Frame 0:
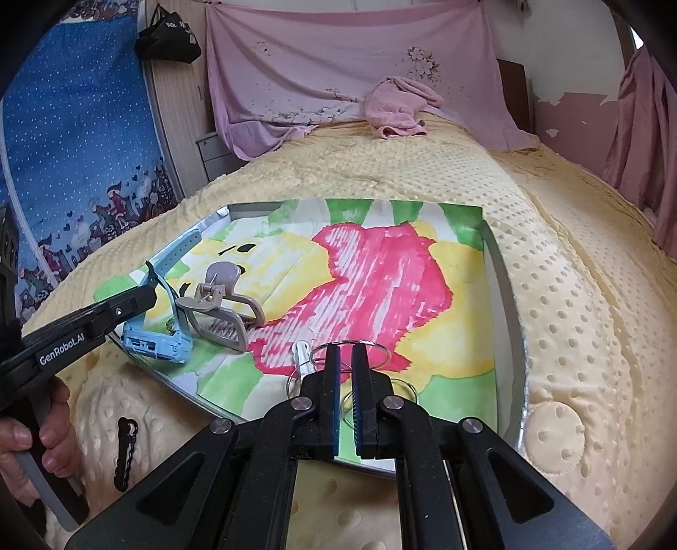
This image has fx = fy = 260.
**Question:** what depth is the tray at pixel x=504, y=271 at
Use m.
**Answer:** 0.175 meters

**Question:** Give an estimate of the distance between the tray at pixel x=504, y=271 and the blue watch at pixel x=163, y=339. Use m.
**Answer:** 0.255 meters

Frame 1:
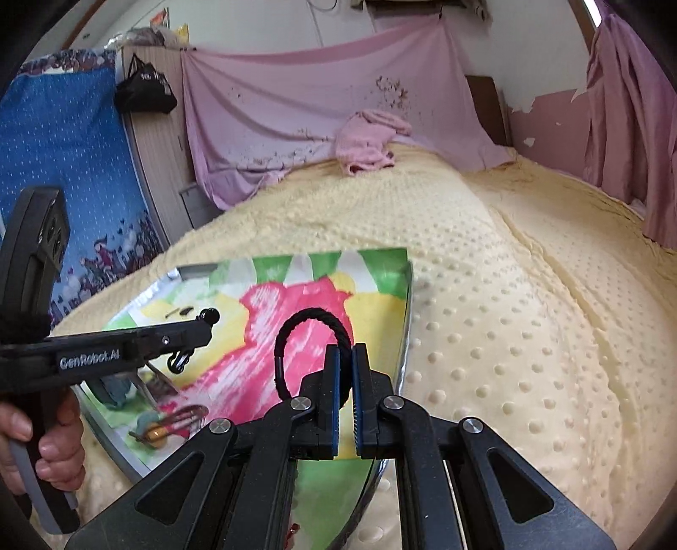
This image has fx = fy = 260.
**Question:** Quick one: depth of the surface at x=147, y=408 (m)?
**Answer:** 0.160 meters

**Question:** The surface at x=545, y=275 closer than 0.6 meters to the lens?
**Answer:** yes

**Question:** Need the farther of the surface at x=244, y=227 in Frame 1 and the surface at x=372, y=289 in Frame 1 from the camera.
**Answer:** the surface at x=244, y=227 in Frame 1

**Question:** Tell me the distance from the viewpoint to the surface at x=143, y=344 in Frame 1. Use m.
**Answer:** 0.102 meters

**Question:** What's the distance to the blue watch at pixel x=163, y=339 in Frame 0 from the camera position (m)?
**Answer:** 0.145 meters

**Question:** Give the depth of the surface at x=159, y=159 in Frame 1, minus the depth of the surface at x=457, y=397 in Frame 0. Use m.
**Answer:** 0.933 meters

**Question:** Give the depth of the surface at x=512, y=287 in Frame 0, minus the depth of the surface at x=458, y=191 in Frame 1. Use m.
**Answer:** -0.364 meters

